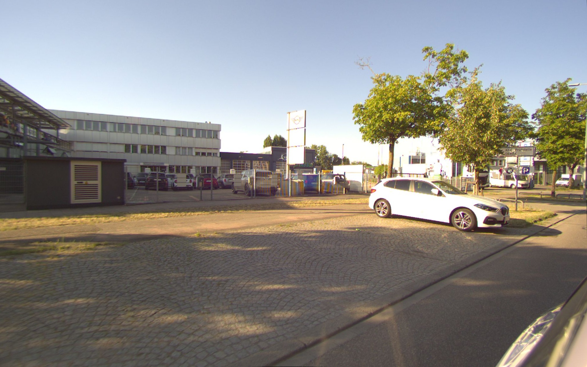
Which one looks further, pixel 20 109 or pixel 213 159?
pixel 213 159

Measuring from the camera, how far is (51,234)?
6481mm

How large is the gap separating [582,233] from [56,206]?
55.3 feet

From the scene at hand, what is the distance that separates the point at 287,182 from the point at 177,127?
154 ft

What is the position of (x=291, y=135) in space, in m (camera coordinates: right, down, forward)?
(0.14, -2.87, 20.25)

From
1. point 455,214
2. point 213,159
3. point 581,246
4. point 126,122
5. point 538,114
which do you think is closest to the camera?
point 581,246

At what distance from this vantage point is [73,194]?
11.2 metres

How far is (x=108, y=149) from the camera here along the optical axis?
5515 cm

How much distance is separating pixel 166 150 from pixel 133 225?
55871mm

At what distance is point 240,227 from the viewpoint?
26.2 feet

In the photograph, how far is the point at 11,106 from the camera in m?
30.5

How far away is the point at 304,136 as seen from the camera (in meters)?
19.4

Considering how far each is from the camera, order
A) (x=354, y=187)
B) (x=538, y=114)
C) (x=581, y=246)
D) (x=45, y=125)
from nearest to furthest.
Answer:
(x=581, y=246) → (x=354, y=187) → (x=538, y=114) → (x=45, y=125)

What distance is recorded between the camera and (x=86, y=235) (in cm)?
654

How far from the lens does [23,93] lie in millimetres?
28757

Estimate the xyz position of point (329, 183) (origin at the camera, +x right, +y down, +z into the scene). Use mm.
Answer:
(2610, 226, 20088)

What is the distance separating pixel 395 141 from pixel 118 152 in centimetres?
5279

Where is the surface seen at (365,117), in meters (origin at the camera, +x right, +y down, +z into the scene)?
(4.85, -3.89, 19.50)

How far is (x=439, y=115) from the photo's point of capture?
17.5 metres

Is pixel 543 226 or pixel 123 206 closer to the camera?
pixel 543 226

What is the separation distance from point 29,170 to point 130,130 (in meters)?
51.5

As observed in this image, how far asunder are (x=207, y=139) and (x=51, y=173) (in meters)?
53.1

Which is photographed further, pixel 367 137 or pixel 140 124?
pixel 140 124
